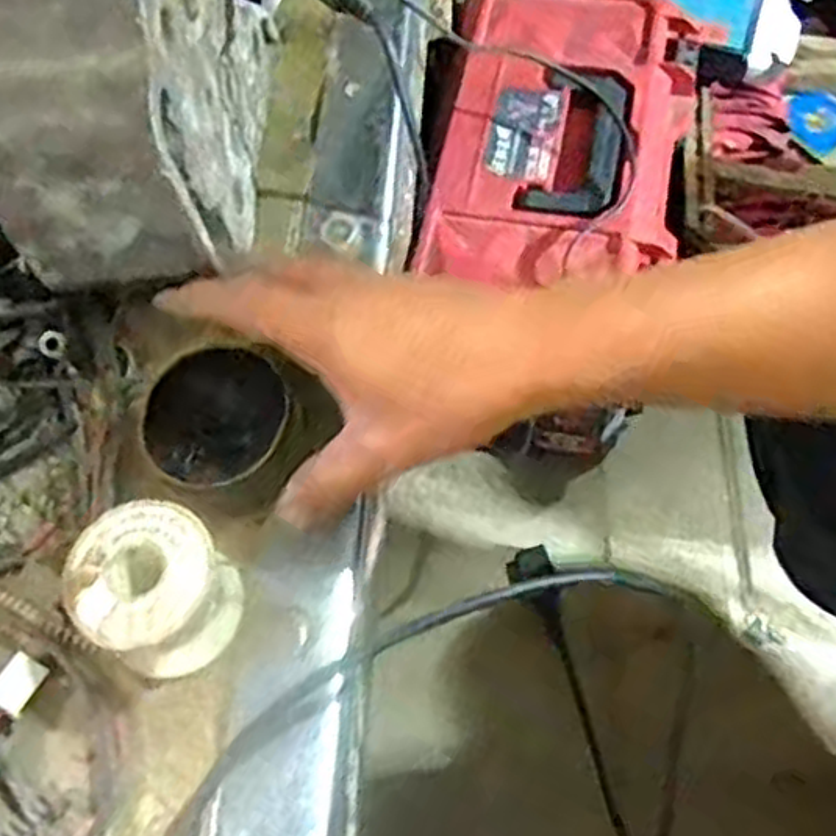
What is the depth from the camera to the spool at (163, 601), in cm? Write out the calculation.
Opposite edges: (60, 590), (244, 590)
Actual size parallel to the image plane ≈ 7.0 cm
Apparent size = 244 - 60 = 184 px
Focal length ≈ 990 px
Depth = focal length · actual size / apparent size = 990 · 7.0 / 184 = 37.7 cm
